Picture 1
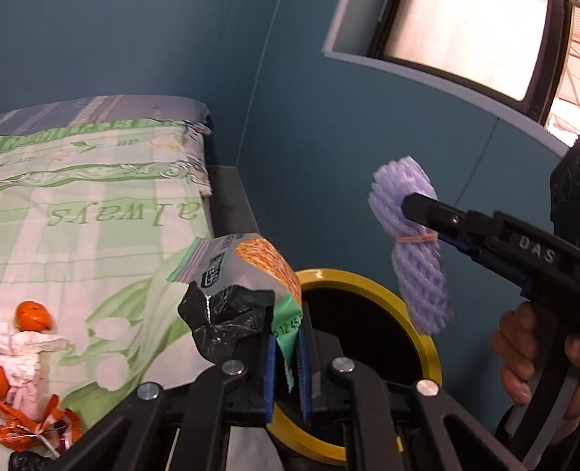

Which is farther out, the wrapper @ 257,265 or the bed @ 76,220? the bed
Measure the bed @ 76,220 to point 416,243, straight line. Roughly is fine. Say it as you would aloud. five hundred fifty-six millimetres
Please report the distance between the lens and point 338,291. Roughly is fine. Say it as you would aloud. four hundred millimetres
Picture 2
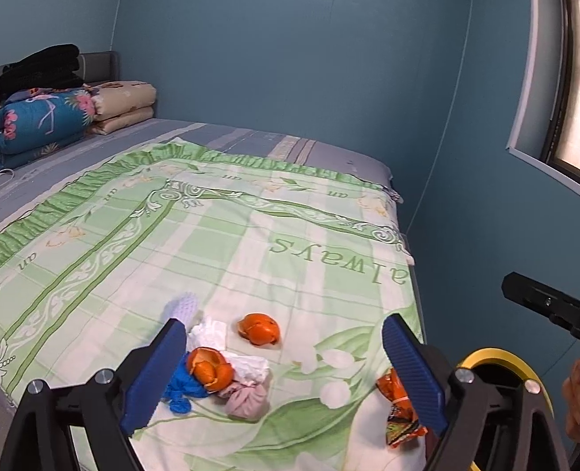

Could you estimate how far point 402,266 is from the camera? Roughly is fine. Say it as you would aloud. six hundred forty-four millimetres
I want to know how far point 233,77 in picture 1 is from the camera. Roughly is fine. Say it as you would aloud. one thousand four hundred twenty-seven millimetres
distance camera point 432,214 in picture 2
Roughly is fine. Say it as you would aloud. one thousand four hundred thirty millimetres
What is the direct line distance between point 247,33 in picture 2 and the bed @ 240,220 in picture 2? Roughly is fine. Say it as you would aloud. one thousand five hundred nineteen millimetres
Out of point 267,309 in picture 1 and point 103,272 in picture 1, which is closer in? point 267,309 in picture 1
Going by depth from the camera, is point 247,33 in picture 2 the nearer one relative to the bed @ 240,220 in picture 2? no
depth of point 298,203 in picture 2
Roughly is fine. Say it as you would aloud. eight hundred six millimetres
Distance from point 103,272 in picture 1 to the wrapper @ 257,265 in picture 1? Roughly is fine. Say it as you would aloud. three hundred seventy-nine millimetres
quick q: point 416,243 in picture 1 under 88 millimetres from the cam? no
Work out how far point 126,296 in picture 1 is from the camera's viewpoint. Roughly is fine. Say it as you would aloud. three hundred thirty-seven millimetres
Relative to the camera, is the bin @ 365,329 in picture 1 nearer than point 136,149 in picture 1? yes
